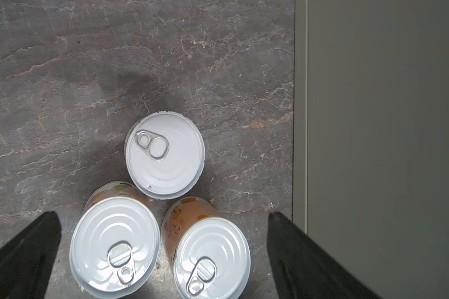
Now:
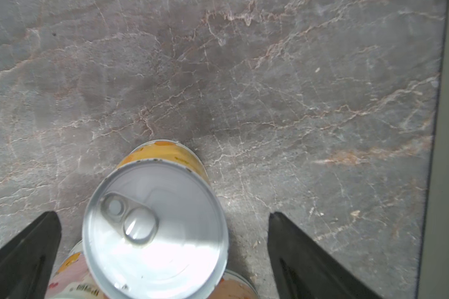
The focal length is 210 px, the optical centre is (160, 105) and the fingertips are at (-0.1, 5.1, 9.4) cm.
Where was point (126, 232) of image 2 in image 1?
[151, 153]
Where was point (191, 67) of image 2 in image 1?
[172, 70]
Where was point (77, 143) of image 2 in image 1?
[95, 118]
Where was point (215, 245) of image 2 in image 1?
[197, 157]
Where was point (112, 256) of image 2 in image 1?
[143, 168]
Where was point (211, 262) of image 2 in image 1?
[195, 168]
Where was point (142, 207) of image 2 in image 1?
[159, 138]
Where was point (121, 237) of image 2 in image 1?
[148, 156]
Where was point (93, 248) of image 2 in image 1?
[131, 165]
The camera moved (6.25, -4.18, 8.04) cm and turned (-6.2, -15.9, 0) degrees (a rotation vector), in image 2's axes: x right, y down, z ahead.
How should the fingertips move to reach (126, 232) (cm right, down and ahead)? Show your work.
Match in image 1: (151, 153)
Lens distortion: small
With the camera's turn undone = (151, 153) rotated by (6.2, 15.9, 0) degrees = (210, 130)
Parallax in y = 130 - 232 = -102 px
Pixels from centre = 130 - 105 = 25 px
Depth = (focal length × move down - pixels from centre × move ahead) / parallax = (210 × (-4.18) - 25 × 8.04) / (-102) = (-877.8 - 201) / (-102) = -1078.8 / (-102) = 10.6 cm
Right of the camera ≈ -1.7 cm
Down from the camera ≈ 6.0 cm
From the fingertips = (right, down, depth) - fingertips = (-1.7, 6.0, 10.6) - (-0.1, 5.1, 9.4) = (-1.6, 0.9, 1.2) cm
Between the fingers? maybe
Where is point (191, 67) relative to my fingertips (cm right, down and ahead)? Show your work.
Match in image 1: (172, 70)
Lens distortion: small
With the camera's turn undone = (172, 70) rotated by (6.2, 15.9, 0) degrees = (234, 43)
Parallax in x = 234 - 191 = 43 px
Pixels from centre = 234 - 160 = 74 px
Depth = (focal length × move right - pixels from centre × move ahead) / parallax = (210 × 6.25 - 74 × 8.04) / 43 = (1312.5 - 594.96) / 43 = 717.54 / 43 = 16.7 cm
Right of the camera ≈ 2.4 cm
Down from the camera ≈ -2.8 cm
From the fingertips = (right, down, depth) - fingertips = (2.4, -2.8, 16.7) - (-0.1, 5.1, 9.4) = (2.5, -7.9, 7.3) cm
Between the fingers? no
